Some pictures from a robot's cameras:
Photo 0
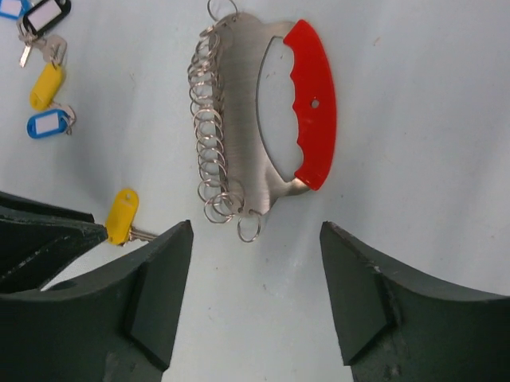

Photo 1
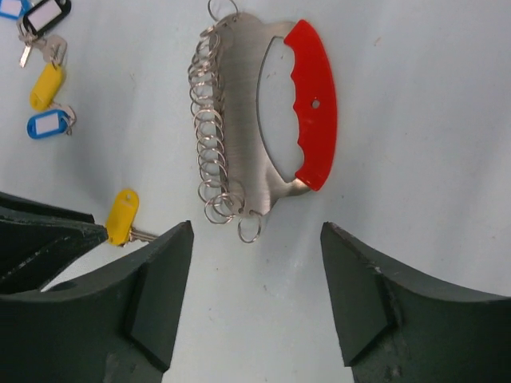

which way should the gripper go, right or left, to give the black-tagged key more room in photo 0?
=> right
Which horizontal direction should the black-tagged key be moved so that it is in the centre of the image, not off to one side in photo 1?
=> right
